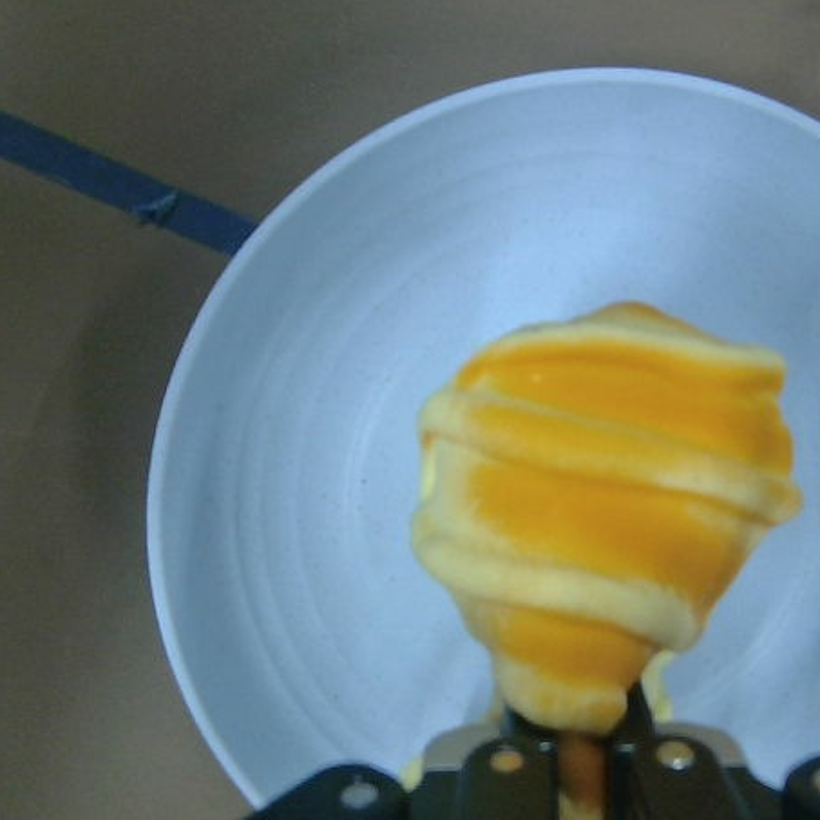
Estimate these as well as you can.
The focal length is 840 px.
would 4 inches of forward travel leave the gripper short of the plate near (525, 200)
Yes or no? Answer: No.
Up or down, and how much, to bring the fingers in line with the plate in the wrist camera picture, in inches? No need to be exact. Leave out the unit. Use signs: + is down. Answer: -4
